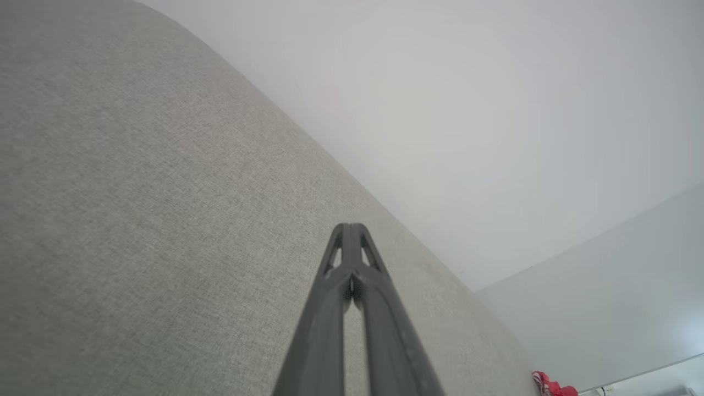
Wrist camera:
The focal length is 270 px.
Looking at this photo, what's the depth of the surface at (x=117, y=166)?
0.178 m

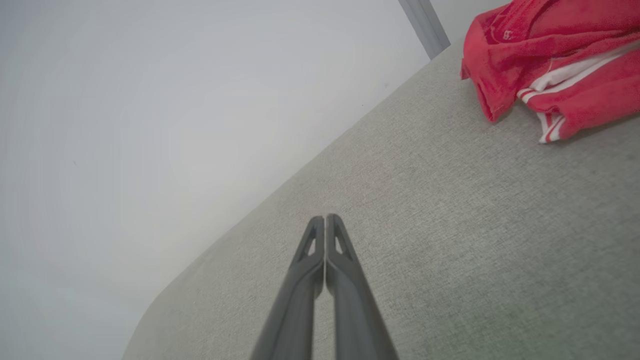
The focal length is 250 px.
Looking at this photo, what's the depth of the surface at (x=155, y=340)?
0.424 m

